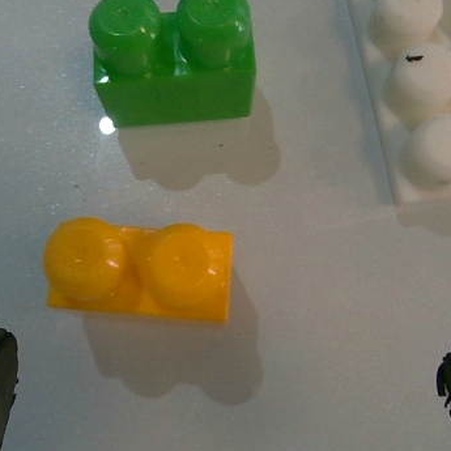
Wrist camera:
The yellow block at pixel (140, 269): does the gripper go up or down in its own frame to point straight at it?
down
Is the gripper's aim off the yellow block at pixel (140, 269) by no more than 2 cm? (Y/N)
N
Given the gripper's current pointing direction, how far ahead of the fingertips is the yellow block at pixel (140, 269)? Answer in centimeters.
7.0 cm
